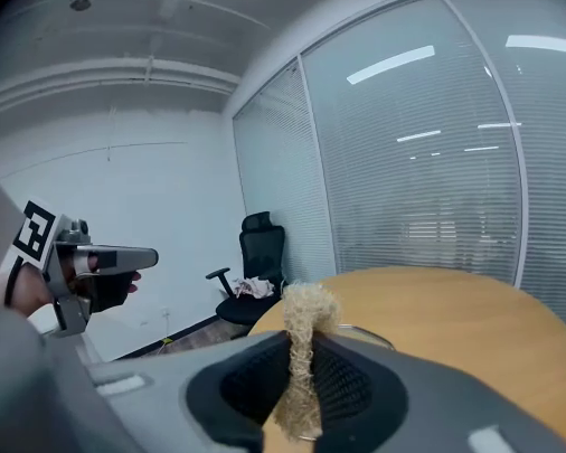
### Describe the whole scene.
A gripper in the foreground pinches a rough, beige, fibrous item beside a wood-topped table. Behind it are a black office chair with a cloth on its seat, a white wall and glass partitions with blinds. On the left, a hand holds another gripper-like device with a black-and-white marker on it.

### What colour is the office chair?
The office chair is black.

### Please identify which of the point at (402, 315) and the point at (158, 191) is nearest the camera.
The point at (402, 315).

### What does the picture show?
A gripper holds a beige, fibrous object near a round wooden table in an office-like room.

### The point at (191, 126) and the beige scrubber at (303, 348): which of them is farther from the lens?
The point at (191, 126).

